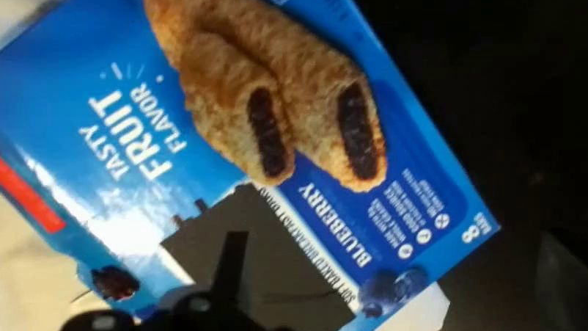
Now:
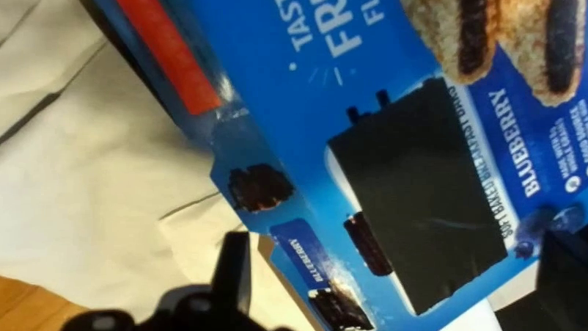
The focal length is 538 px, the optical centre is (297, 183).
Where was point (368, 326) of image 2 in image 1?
out of view
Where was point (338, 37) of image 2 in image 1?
[150, 165]
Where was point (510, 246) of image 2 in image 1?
[356, 309]
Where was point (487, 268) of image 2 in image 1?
[338, 329]
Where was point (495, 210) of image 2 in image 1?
[332, 280]
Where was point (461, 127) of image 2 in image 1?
[279, 218]
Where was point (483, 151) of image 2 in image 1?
[306, 235]
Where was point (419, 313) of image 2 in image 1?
out of view
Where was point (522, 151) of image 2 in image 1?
[344, 230]
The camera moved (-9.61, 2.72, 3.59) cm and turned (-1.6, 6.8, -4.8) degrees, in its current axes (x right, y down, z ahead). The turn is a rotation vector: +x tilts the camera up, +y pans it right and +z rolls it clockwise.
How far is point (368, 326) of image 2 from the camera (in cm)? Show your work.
Same point in image 1: out of view, so can't triangulate
Depth by eye ≈ 22.0 cm
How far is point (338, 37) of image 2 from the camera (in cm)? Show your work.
Same point in image 1: (150, 165)
Lens distortion: small
Corrected for the turn = (150, 165) rotated by (1.6, -6.8, 4.8) degrees = (81, 133)
Parallax in x = 81 − 338 = -257 px
Pixels from centre = 81 − 297 = -216 px
Depth = (focal length × move right − pixels from centre × move ahead) / parallax = (538 × (-9.61) − (-216) × 3.59) / (-257) = (-5170.18 − (-775.44)) / (-257) = -4394.74 / (-257) = 17.1 cm
